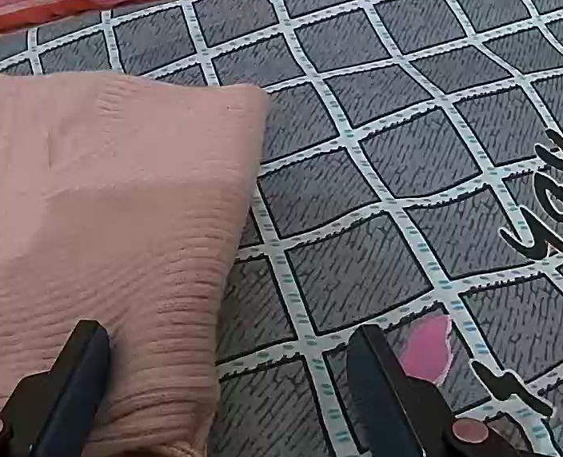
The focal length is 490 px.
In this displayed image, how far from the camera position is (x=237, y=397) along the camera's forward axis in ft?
0.396

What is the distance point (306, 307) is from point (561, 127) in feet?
0.442

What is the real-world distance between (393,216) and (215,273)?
70 millimetres

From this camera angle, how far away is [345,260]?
15.4cm

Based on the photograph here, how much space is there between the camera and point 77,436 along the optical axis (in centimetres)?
8.1

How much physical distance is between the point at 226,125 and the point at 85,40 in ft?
0.393

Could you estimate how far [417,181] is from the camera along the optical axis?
0.565 ft

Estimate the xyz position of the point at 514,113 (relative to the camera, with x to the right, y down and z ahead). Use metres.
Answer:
(0.098, -0.047, 0.187)

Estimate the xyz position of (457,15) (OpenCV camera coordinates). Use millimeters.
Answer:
(90, -104, 219)

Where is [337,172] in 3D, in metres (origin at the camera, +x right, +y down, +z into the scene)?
(0.020, -0.020, 0.178)

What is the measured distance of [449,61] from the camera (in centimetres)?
20.7

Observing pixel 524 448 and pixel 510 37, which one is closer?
pixel 524 448

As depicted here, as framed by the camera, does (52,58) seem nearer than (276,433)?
No

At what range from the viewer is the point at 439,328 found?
5.19 inches

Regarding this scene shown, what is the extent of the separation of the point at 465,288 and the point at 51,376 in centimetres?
11.5

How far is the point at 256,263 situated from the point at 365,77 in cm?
10.1

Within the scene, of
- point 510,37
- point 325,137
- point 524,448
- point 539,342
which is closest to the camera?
point 524,448

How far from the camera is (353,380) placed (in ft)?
0.350

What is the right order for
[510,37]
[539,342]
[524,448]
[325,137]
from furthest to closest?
[510,37]
[325,137]
[539,342]
[524,448]

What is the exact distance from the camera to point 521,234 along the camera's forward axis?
0.156m

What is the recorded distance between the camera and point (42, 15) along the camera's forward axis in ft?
0.874

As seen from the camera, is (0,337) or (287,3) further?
(287,3)

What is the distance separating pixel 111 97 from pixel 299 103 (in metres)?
0.082
